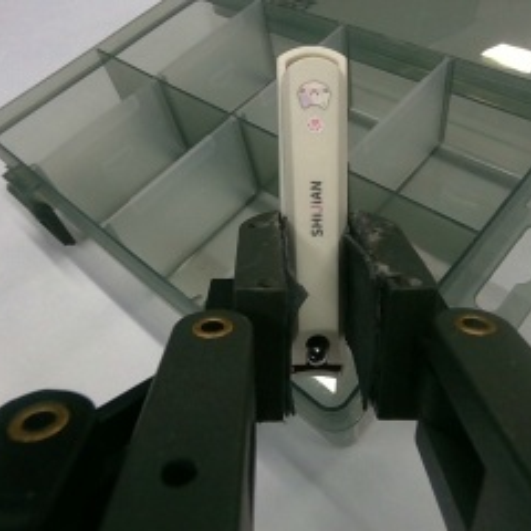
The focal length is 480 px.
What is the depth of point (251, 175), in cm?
19.6
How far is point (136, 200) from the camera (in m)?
0.158
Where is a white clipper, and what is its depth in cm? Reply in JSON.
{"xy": [310, 65], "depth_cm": 8.8}
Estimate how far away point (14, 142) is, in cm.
20.0
